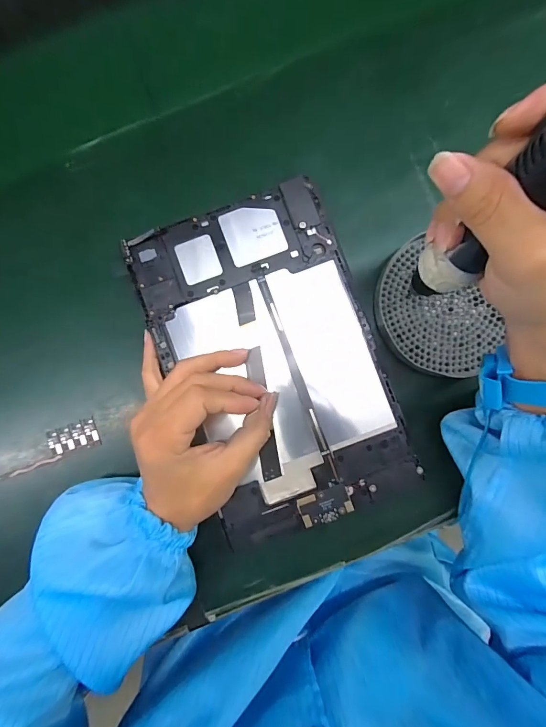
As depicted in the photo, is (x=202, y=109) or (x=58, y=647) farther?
(x=202, y=109)

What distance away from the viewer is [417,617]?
0.305m

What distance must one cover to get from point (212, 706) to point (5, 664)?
129 mm

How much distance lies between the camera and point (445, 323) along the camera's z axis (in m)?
0.289

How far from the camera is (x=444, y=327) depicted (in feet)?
0.948

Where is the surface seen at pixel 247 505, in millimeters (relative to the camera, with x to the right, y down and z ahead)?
(-18, 102, 265)

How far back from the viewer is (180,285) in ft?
0.895

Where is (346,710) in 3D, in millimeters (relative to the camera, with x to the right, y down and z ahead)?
(42, 199, 212)

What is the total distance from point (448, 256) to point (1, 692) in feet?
1.181

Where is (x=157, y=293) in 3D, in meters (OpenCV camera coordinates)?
(-0.085, -0.051, 0.269)

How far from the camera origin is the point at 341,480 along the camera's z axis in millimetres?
265

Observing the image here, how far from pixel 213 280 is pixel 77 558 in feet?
0.666

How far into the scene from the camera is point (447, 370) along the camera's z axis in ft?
0.942

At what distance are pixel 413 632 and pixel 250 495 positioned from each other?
0.177 metres

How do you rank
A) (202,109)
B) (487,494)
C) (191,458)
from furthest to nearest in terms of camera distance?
(202,109) → (487,494) → (191,458)

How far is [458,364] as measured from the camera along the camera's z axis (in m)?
0.287

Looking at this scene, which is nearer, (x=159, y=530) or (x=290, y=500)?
(x=159, y=530)

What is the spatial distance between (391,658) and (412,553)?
141mm

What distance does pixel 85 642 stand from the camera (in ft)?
0.754

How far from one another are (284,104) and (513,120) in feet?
0.703

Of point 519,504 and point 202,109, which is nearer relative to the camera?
point 519,504

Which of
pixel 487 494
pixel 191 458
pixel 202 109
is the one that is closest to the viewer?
pixel 191 458

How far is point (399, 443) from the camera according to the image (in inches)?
10.48
